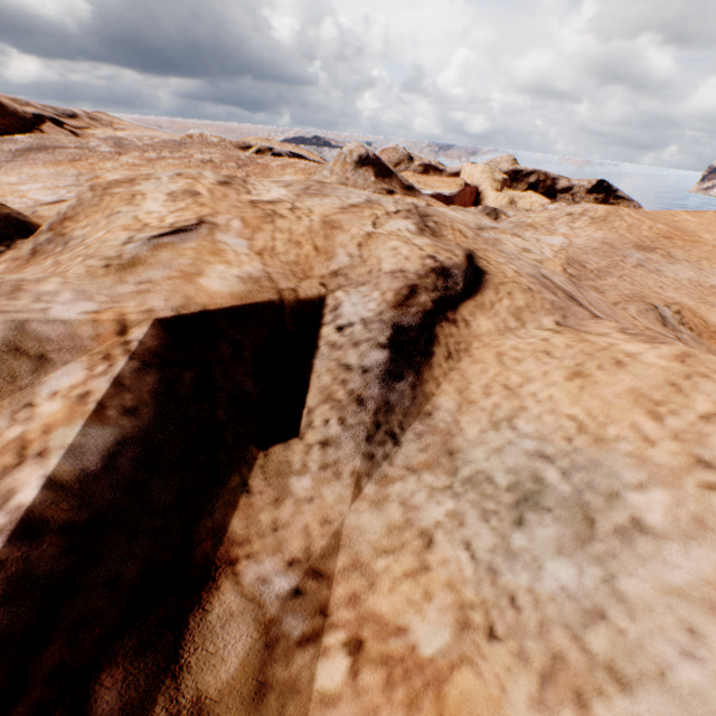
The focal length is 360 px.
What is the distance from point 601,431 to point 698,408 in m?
0.91

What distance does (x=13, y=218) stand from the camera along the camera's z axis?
9.41 m

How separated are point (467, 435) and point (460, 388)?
657 millimetres

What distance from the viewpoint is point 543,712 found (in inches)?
99.4

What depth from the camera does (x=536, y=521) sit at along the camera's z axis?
133 inches

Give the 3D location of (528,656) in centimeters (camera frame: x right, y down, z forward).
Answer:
(131, 229, 275)

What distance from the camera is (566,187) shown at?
52844 mm

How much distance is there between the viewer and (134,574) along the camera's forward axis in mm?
2469

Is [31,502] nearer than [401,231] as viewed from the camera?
Yes

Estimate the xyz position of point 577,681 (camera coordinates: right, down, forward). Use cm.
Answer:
(158, 232, 257)

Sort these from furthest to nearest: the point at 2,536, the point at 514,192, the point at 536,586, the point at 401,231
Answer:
the point at 514,192 > the point at 401,231 > the point at 536,586 > the point at 2,536

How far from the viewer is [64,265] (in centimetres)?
456

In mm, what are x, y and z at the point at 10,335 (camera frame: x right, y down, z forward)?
(-3040, -201, 3133)

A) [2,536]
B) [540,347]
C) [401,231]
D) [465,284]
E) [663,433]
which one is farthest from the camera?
[401,231]

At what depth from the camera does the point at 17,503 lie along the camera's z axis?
7.25 ft

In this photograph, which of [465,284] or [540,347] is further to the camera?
[465,284]

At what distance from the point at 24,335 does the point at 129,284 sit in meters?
1.10

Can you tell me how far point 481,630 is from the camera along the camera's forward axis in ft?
9.71

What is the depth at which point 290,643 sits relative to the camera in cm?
273

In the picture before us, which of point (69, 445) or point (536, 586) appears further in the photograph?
point (536, 586)

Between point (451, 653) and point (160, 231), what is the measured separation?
5.92 metres

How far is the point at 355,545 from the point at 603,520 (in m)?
2.26

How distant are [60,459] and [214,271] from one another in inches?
108
